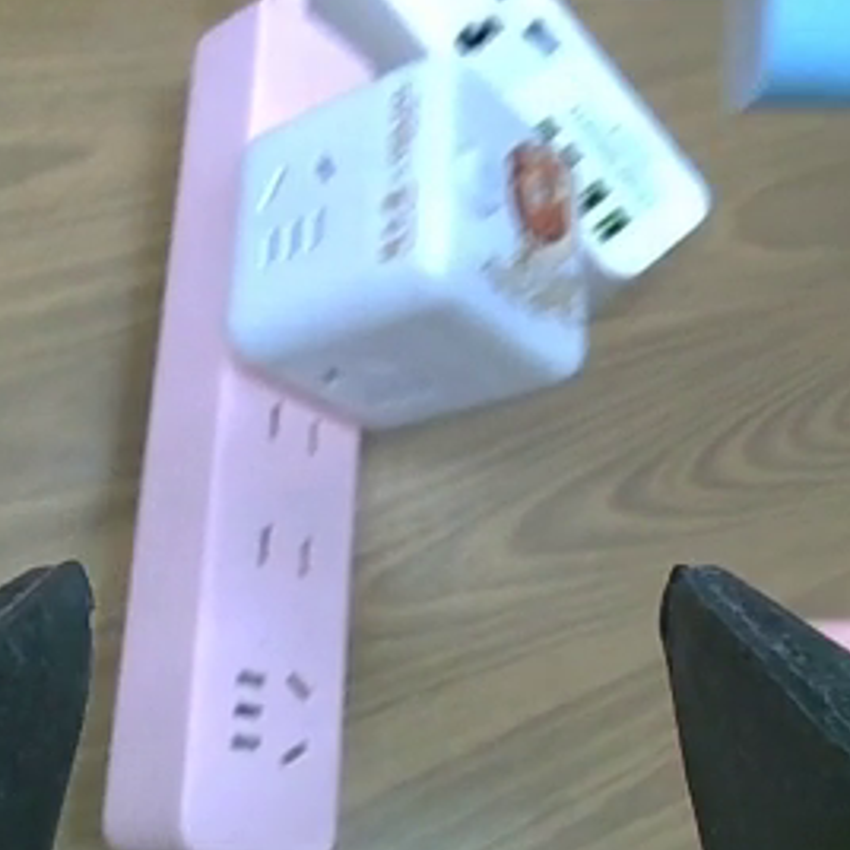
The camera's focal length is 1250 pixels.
Estimate the plug located at (407,287)'s real width, not how big it looks in the image. Use centimetres. A rough figure will do. Digits only.
7
If I'm looking through this camera, how far away is the plug located at (407,287) in centimetres? A rough figure will do. Digits only.
23
